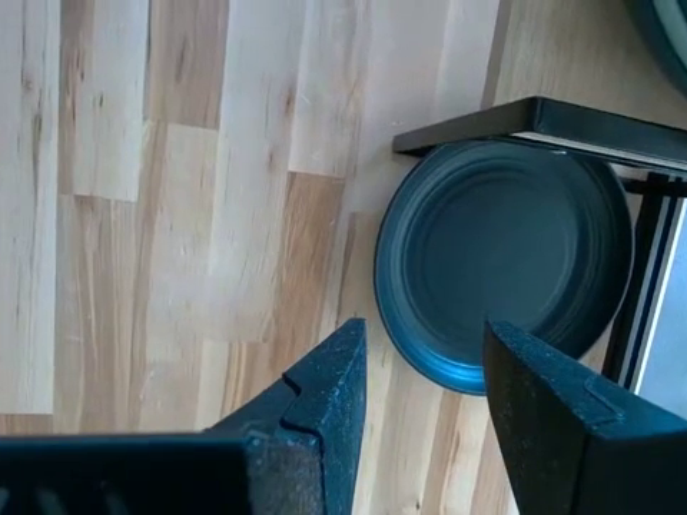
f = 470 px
The point at column 172, row 491 is at a depth of 3.7cm.
A string stretched from the point at column 2, row 50 to the charcoal plate at column 504, row 265 would measure 33.7cm.
The photo places the charcoal plate at column 504, row 265 at a depth of 33.9cm.
